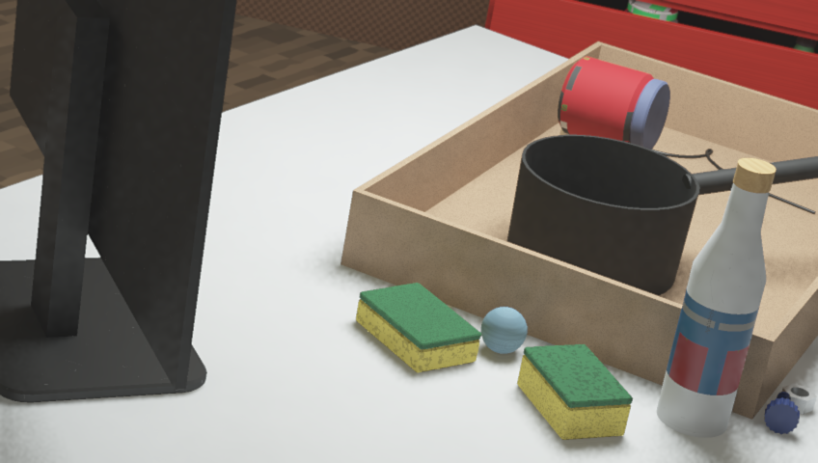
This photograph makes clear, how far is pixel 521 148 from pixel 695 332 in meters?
0.580

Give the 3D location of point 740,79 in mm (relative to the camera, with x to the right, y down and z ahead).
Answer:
(488, -224, 2850)

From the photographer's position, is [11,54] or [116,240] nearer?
[116,240]

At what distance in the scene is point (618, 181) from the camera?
190.7 centimetres

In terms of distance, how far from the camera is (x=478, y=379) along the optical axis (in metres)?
1.612

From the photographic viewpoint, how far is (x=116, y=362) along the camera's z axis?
152.1 cm

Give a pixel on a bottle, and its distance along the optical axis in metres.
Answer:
(719, 312), 1.537 metres

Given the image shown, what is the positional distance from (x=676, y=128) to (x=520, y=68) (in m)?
0.223

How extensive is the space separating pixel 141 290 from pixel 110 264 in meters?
0.081

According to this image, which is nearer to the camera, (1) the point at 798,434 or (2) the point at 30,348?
(2) the point at 30,348

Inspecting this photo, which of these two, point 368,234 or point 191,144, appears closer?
point 191,144

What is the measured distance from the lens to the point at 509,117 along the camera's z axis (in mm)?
2030

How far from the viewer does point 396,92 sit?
2199mm

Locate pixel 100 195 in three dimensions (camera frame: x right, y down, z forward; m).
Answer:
(-0.236, -0.028, 1.479)

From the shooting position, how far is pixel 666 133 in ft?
7.250

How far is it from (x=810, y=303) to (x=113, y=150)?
64.1 centimetres

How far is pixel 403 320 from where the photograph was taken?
1.624m

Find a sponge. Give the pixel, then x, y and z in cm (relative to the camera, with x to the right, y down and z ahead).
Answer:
(418,327), at (0.8, 8.0, 161.7)

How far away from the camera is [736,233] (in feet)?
5.001
